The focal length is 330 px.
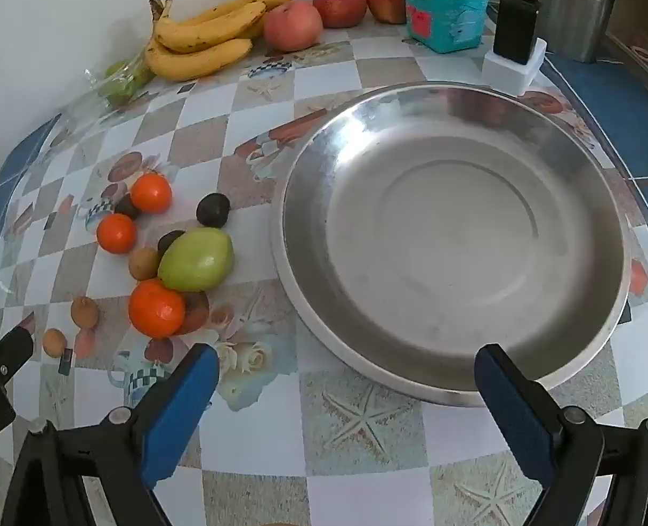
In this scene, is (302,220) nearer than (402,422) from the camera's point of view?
No

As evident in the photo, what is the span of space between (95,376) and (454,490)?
0.847 feet

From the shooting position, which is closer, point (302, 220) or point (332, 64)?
point (302, 220)

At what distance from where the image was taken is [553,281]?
0.170 meters

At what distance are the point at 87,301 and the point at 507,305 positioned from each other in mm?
306

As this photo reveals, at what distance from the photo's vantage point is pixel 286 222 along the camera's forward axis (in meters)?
0.190

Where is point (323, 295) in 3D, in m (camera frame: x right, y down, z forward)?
(0.000, 0.018, 0.181)

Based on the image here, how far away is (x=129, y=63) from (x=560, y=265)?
0.557 metres

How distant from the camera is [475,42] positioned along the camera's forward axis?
28.5 centimetres

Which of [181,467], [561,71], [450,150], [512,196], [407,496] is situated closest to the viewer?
[407,496]

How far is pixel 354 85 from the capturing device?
0.282 metres

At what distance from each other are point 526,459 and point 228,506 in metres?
0.166

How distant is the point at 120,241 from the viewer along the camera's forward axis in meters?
0.224

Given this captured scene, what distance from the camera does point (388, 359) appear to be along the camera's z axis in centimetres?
15.7

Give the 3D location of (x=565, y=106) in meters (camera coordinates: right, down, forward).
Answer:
(0.241, -0.159, 0.235)

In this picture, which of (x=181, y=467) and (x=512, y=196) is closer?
(x=181, y=467)

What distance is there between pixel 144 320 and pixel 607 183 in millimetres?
320

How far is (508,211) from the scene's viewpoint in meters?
0.198

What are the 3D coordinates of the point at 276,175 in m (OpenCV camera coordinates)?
(-0.038, -0.068, 0.248)

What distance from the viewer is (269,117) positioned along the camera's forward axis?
11.05 inches

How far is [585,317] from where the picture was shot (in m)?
0.142

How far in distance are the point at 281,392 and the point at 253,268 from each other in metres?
0.084

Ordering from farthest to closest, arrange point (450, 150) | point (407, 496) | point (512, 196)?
point (450, 150)
point (512, 196)
point (407, 496)
